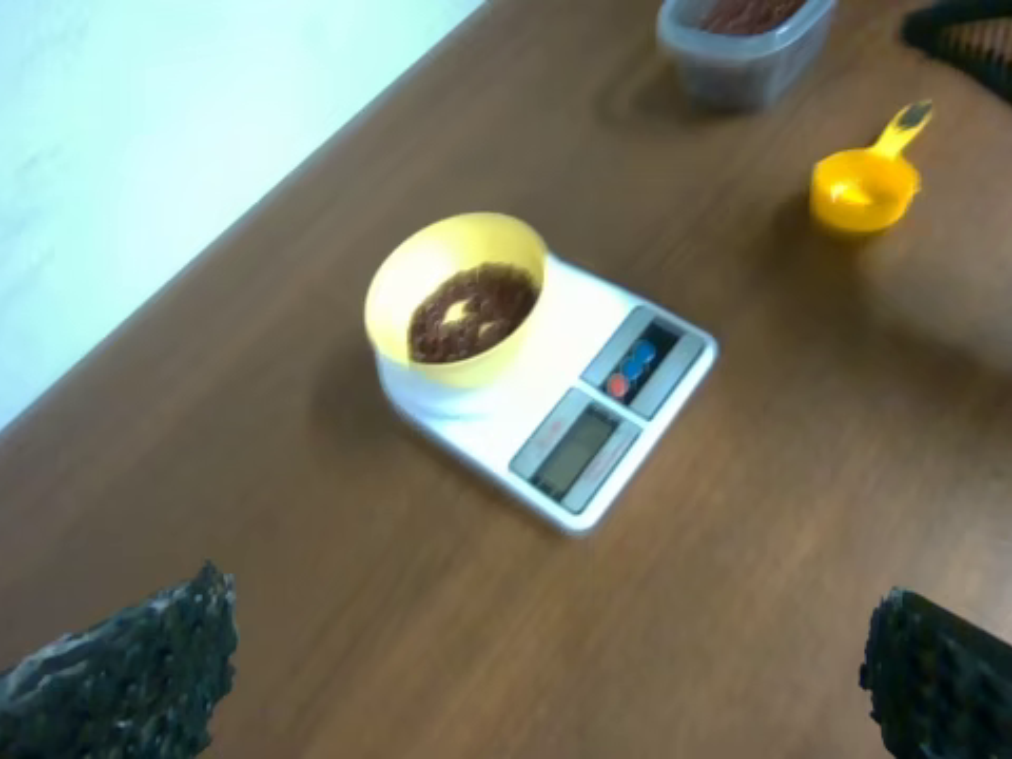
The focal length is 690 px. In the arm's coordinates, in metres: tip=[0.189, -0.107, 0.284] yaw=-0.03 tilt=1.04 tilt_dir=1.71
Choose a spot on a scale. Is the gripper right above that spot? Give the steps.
Scale: pixel (557, 431)
Going straight down, the gripper lands at: (709, 754)
Gap right in the image ≈ -0.074 m
Gap up in the image ≈ 0.177 m
Image right, in the arm's axes = (cos(yaw), sin(yaw)) = (cos(-0.03), sin(-0.03)) = (1.000, -0.030)
Image up, in the arm's axes = (-sin(yaw), cos(yaw)) = (0.030, 1.000)
Move = gap right × image right + gap up × image up = -0.074 × (1.000, -0.030) + 0.177 × (0.030, 1.000) = (-0.069, 0.179) m
Target = tip + move = (0.189, -0.107) + (-0.069, 0.179) = (0.120, 0.072) m
Distance to move = √((-0.069)² + 0.179²) = 0.192 m
Lined up (within 0.02 m)? 0.192 ≥ 0.02, so no
